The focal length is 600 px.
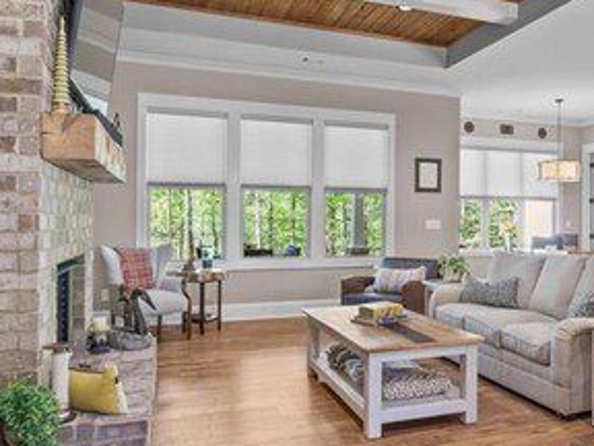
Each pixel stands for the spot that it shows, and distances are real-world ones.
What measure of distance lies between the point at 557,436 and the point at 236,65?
16.8 ft

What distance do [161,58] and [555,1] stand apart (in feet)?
13.2

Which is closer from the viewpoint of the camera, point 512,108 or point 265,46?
point 265,46

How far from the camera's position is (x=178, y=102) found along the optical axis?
21.9 feet

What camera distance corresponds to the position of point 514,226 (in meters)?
9.17

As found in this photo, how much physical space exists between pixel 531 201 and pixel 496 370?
19.6 feet

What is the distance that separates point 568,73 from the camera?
6350 mm

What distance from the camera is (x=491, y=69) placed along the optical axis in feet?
21.0

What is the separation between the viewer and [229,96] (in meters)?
6.82

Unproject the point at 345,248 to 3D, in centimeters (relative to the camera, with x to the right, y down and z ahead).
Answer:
(64, 32, 732)

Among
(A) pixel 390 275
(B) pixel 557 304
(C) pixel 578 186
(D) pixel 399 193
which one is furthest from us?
(C) pixel 578 186

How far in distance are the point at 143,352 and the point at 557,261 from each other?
3001mm

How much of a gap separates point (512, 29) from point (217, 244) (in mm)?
3900

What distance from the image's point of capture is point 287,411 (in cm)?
370

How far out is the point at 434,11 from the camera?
515 cm

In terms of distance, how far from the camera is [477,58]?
6.06 m

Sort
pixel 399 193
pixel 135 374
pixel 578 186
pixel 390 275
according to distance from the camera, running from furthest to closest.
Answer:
pixel 578 186 → pixel 399 193 → pixel 390 275 → pixel 135 374

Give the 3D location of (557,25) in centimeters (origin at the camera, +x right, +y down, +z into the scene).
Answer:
(228, -172, 484)

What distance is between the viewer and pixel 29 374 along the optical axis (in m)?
2.61

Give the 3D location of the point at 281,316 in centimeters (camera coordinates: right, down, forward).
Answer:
(-12, 108, 699)

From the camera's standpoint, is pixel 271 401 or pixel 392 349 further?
pixel 271 401

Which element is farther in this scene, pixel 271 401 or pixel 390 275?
pixel 390 275

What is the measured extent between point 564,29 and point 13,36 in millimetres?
4286
